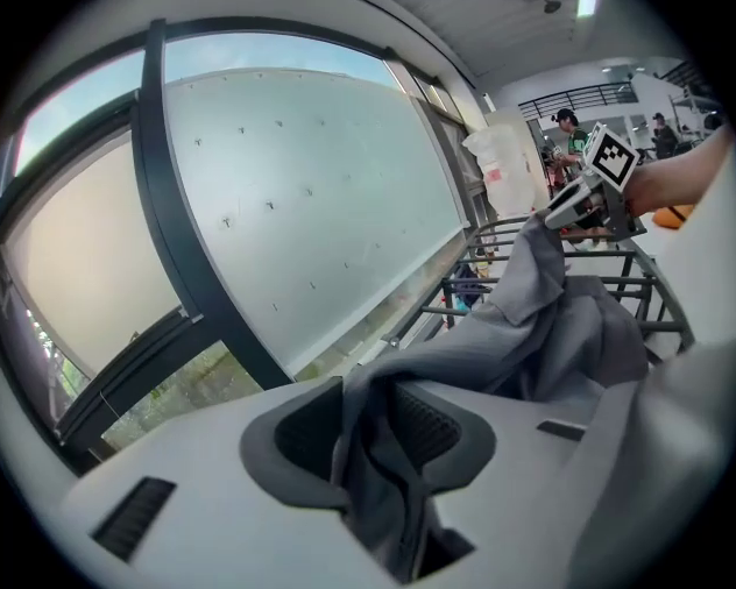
**Not the pixel distance, the real one: how far is the spot at (370,327) from the spot at (295,275)?**
From the spot at (370,327) to the spot at (295,275) it is 421 mm.

**Which object, the spot at (243,243) or the spot at (466,156), has more distance to the camera?**
When the spot at (243,243) and the spot at (466,156) are compared by camera distance, the farther is the spot at (466,156).

**What margin of depth does the spot at (295,275) have over the spot at (219,249)?**
Subtracting the depth of the spot at (219,249) from that of the spot at (295,275) gives 148 mm.

**If I'm looking through this camera, how far away is the spot at (434,232)?**
The distance between the lens and the spot at (434,232) is 1072 mm.

**Looking at this photo, would you say the spot at (370,327) is nearer to the camera than the spot at (209,370)? (Y/N)**
N

**From the spot at (243,243), how far is the spot at (466,156)?**
Taking depth into account, the spot at (243,243) and the spot at (466,156) are 2291 mm apart.

**How much distance lies between the spot at (219,249) and the spot at (434,232), point to point?**
The actual distance between the spot at (219,249) and the spot at (434,232) is close to 1124 mm.

